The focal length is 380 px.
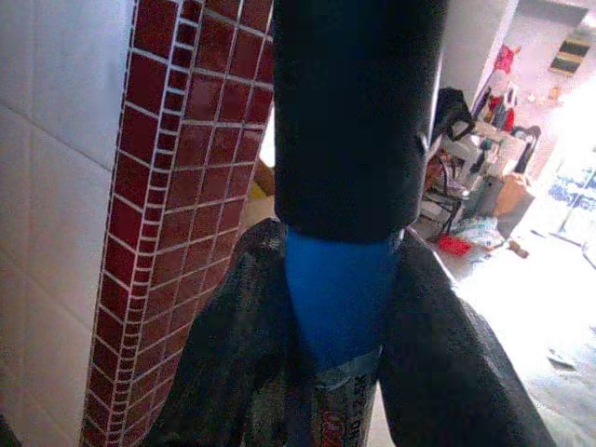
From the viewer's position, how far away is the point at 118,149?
0.367 m

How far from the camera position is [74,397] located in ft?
1.822

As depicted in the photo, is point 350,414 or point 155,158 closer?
point 350,414

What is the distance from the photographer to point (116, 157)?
374 mm

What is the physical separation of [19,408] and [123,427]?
0.338 m

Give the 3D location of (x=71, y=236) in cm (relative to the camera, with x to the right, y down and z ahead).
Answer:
(-28.2, 2.2, 47.0)

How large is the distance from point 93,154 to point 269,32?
0.755 ft

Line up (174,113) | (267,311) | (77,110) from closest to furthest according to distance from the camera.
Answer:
1. (267,311)
2. (174,113)
3. (77,110)

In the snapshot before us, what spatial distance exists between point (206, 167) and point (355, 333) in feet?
1.146

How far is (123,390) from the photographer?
0.461m

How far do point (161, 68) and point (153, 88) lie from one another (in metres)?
0.020

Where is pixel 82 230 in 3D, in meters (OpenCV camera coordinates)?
(-0.259, 0.015, 0.454)

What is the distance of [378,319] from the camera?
0.228 feet

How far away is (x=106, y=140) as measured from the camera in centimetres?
39.8

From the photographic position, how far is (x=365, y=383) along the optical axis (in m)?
0.076

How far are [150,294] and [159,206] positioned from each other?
108mm

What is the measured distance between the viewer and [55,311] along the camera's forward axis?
1.744 ft

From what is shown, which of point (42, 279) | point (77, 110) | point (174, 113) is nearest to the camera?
point (174, 113)

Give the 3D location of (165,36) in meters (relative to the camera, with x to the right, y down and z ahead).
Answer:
(-0.109, -0.149, 0.309)

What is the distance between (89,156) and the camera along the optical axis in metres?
0.418

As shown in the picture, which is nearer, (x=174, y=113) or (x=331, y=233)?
(x=331, y=233)

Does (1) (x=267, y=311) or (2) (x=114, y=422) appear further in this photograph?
(2) (x=114, y=422)

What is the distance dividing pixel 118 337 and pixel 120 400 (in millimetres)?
99
